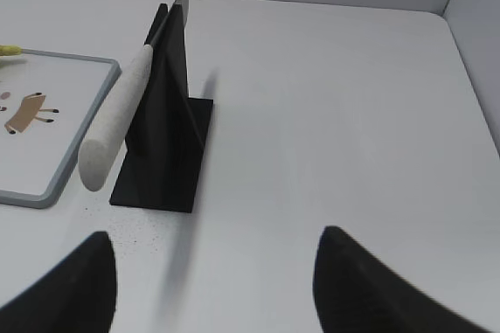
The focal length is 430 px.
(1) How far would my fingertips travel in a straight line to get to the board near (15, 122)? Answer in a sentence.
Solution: The distance from the fingertips to the board near (15, 122) is 16.5 in.
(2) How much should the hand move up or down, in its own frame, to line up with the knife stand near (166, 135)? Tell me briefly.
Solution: Move the gripper 2.3 in down.
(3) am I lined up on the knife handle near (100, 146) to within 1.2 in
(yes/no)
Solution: no
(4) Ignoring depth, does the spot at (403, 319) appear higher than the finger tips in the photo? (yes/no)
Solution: No.
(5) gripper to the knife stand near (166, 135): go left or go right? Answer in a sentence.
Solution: To line up with the knife stand near (166, 135), the gripper must shift left.
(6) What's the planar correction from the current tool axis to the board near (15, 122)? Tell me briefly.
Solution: It's 8.4 in left and 2.7 in down.
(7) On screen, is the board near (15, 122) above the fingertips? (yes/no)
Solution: Yes.
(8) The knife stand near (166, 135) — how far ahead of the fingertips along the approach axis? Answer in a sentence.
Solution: Along the gripper's pointing direction, the knife stand near (166, 135) lies ahead of the fingertips by 10.9 in.
